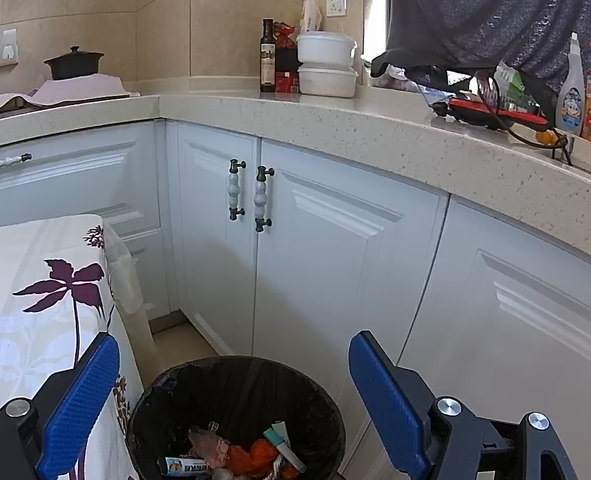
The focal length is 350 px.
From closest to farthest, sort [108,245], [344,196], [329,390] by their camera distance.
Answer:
1. [344,196]
2. [108,245]
3. [329,390]

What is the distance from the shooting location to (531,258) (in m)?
0.300

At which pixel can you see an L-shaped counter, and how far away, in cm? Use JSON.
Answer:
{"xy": [346, 120], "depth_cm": 40.0}

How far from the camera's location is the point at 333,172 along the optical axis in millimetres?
476

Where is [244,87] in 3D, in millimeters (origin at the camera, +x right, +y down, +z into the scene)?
(-146, -482, 1015)

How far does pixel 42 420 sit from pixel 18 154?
0.802m

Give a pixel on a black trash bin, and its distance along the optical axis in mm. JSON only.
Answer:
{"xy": [324, 407], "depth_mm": 432}

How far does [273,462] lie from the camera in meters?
0.449

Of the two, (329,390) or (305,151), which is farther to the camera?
(329,390)

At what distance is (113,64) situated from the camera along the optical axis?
1.099 meters

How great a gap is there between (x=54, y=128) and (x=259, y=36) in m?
0.694

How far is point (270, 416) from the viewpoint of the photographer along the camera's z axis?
1.605 ft

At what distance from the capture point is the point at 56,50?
36.18 inches

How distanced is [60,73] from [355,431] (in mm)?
1197

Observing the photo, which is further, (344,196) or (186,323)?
(186,323)

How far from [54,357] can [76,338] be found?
3.0 centimetres

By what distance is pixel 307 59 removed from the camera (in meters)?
0.911

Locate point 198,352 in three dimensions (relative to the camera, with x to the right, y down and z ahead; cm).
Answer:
(-29.4, 35.1, 100.2)

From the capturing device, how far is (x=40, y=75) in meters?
0.911
